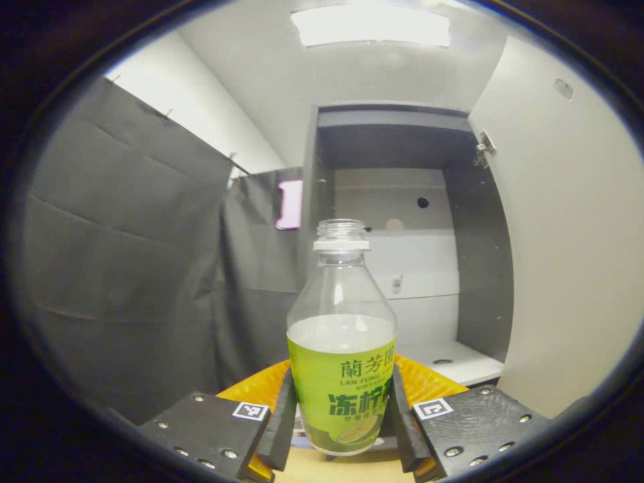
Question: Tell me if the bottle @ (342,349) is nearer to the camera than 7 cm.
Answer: No.

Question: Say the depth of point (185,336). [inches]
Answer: 25.8 in.

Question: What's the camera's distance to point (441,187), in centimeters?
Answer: 44.0 cm from the camera.

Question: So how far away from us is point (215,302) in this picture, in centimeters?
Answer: Point (215,302) sits about 69.5 cm away.

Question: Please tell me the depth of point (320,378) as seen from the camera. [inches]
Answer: 3.4 in.

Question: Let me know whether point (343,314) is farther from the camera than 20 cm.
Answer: No.

